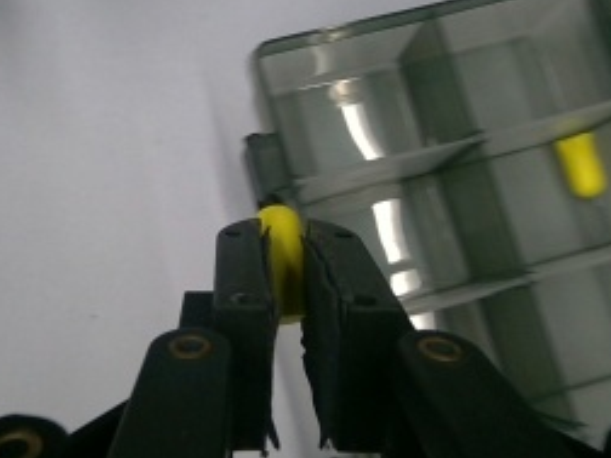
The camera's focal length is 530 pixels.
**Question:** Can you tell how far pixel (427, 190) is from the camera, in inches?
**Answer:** 8.6 inches

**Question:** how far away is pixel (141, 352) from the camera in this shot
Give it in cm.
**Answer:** 19.5 centimetres

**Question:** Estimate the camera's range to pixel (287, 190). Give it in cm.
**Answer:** 17.6 centimetres

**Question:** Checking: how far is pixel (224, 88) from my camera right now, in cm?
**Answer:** 21.5 centimetres

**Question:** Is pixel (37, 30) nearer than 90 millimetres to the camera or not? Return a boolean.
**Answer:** false

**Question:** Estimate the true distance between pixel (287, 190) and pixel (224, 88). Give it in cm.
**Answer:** 6.6 centimetres

